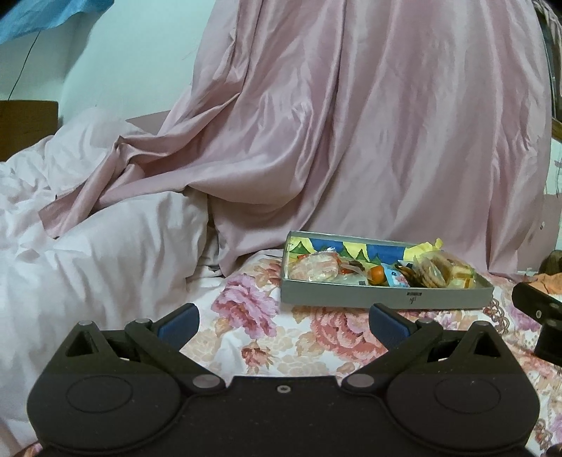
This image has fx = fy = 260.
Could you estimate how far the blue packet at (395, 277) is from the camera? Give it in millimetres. 381 mm or so.
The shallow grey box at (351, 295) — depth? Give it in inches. I'd estimate 13.1 in.
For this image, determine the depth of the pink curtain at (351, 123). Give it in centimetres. Roughly 53.4 cm from the viewpoint.
